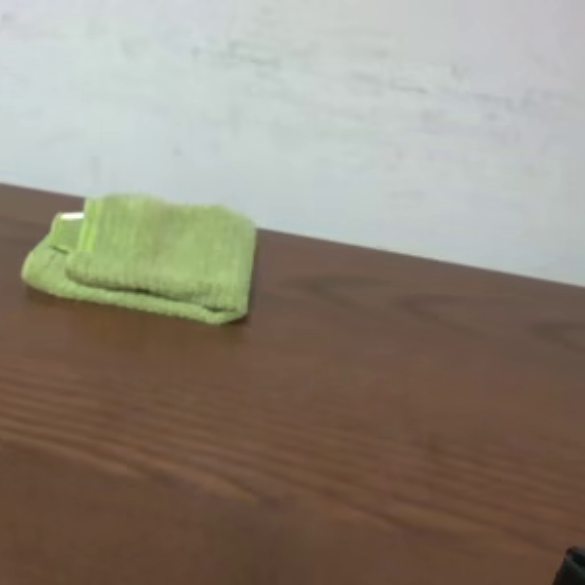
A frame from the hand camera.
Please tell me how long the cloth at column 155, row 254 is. around 15.7 cm
